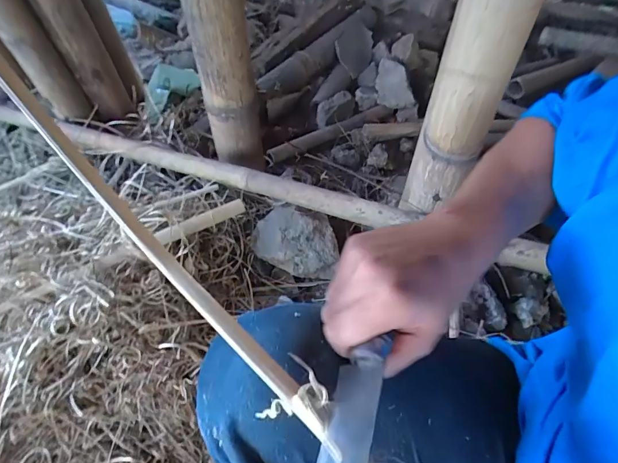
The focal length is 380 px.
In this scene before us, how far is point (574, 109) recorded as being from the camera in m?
0.321

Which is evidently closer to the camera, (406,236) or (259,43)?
(406,236)

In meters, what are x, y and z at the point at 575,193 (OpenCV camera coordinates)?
(0.196, -0.028, 0.287)

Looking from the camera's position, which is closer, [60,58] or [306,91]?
[60,58]

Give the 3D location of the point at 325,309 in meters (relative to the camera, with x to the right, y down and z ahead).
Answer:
(0.011, 0.053, 0.260)

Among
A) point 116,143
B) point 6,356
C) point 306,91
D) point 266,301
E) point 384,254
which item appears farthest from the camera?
point 306,91

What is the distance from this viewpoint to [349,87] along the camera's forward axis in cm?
123.9

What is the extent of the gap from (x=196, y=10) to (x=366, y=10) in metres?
0.897

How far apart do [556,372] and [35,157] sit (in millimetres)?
1138

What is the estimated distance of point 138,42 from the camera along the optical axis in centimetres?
137.6

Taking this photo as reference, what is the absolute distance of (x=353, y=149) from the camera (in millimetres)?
1031

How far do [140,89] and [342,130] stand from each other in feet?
1.928

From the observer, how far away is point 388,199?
95.1cm

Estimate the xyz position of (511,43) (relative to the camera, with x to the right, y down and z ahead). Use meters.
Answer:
(0.207, -0.192, 0.401)

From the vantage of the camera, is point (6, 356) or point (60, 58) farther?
point (60, 58)

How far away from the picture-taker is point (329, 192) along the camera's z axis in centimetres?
64.1

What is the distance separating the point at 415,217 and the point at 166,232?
1.354 ft

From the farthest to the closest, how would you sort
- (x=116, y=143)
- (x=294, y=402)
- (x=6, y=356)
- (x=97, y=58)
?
(x=97, y=58) → (x=116, y=143) → (x=6, y=356) → (x=294, y=402)

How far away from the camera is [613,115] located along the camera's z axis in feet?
0.908

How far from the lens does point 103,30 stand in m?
0.950

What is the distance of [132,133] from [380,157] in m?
0.631

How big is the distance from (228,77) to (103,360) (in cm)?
50.3

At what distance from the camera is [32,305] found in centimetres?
55.9
